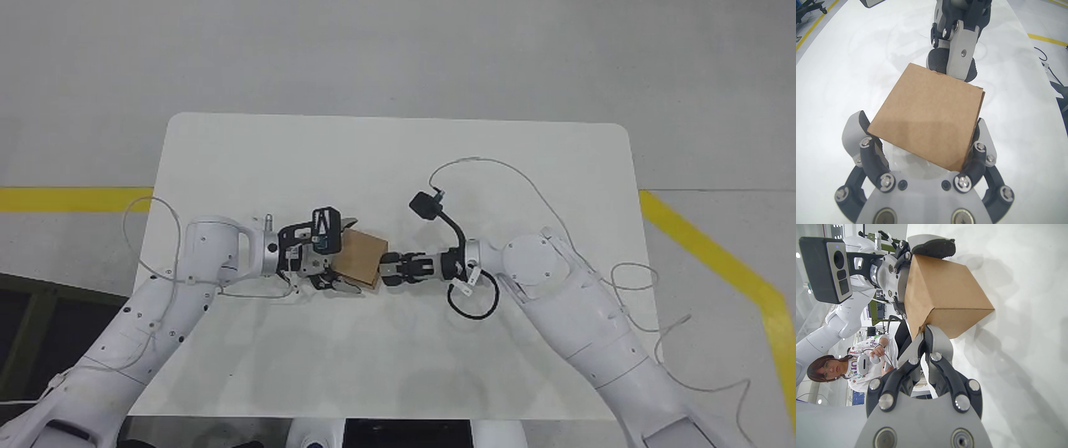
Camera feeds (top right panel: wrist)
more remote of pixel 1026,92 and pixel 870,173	pixel 1026,92
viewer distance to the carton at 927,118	85 millimeters
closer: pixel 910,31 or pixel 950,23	pixel 950,23
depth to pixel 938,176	141 millimeters
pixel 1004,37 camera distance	256 millimeters
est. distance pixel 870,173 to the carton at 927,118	54 millimeters
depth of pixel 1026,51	240 millimeters
